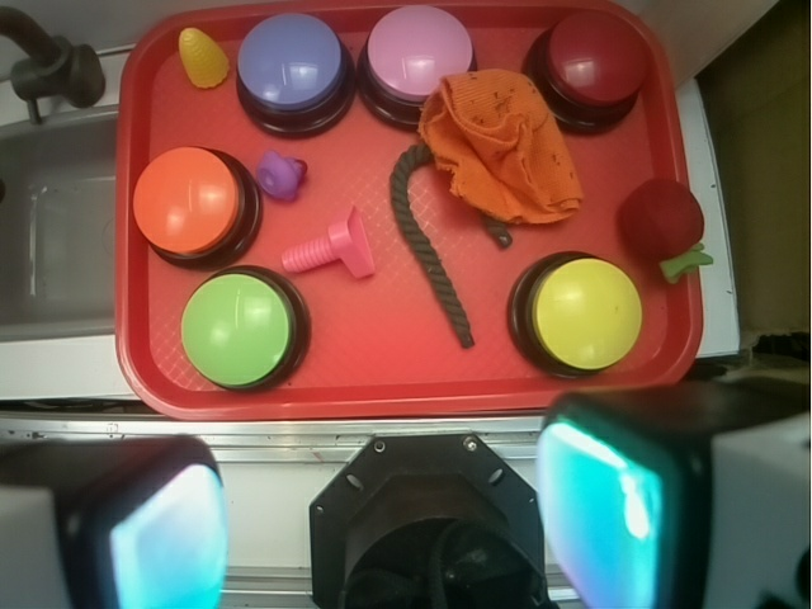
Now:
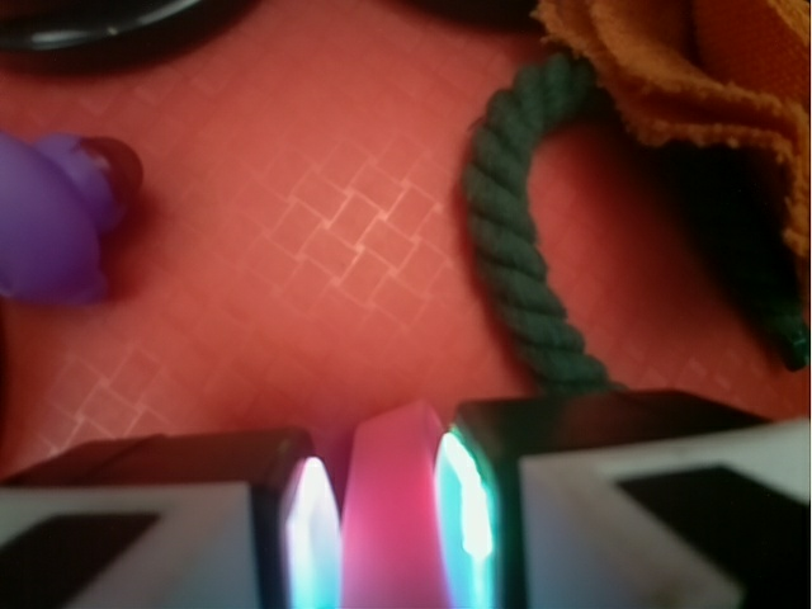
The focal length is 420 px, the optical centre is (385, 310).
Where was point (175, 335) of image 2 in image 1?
[309, 212]
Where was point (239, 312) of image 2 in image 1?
[326, 208]
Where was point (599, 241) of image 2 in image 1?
[434, 199]
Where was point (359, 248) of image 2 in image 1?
[360, 194]
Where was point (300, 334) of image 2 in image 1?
[341, 216]
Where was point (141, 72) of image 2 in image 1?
[306, 140]
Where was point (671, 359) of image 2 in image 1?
[454, 237]
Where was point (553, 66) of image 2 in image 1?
[419, 145]
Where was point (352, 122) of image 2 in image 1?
[363, 159]
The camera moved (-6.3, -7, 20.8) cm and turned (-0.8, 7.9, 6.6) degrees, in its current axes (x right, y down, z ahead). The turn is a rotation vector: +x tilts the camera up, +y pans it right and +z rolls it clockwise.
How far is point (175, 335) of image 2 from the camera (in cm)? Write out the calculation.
Match in image 1: (309, 212)
Lens distortion: small
With the camera's turn undone = (309, 212) rotated by (0.8, -7.9, -6.6) degrees = (235, 215)
Disparity in y = 215 - 335 = -120 px
Pixels from centre = 215 - 310 = -95 px
Depth = (focal length * move down - pixels from centre * move ahead) / disparity = (420 * (-7) - (-95) * 20.8) / (-120) = (-2940 - (-1976)) / (-120) = -964 / (-120) = 8.0 cm
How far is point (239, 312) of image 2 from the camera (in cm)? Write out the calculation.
Match in image 1: (326, 208)
Lens distortion: small
With the camera's turn undone = (326, 208) rotated by (0.8, -7.9, -6.6) degrees = (253, 210)
Disparity in y = 210 - 312 = -102 px
Pixels from centre = 210 - 310 = -100 px
Depth = (focal length * move down - pixels from centre * move ahead) / disparity = (420 * (-7) - (-100) * 20.8) / (-102) = (-2940 - (-2080)) / (-102) = -860 / (-102) = 8.4 cm
